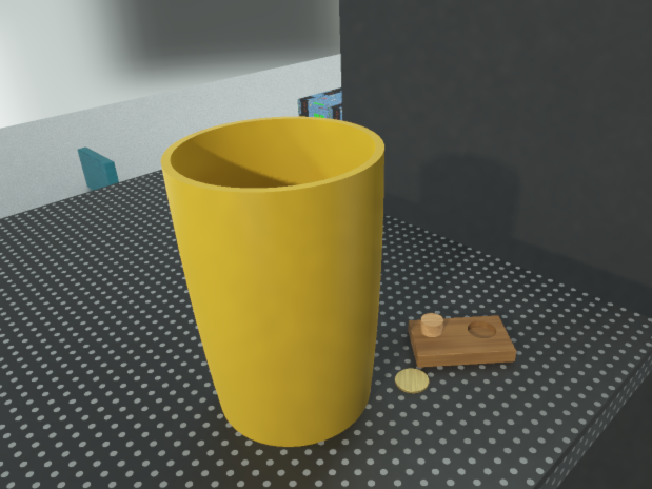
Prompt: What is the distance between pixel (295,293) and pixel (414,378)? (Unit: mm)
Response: 151

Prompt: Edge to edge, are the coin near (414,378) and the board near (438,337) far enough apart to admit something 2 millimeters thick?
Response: Yes.

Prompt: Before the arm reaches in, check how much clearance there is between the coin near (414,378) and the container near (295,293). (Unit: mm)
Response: 18

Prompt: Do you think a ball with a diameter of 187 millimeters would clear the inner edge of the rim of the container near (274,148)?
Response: No.

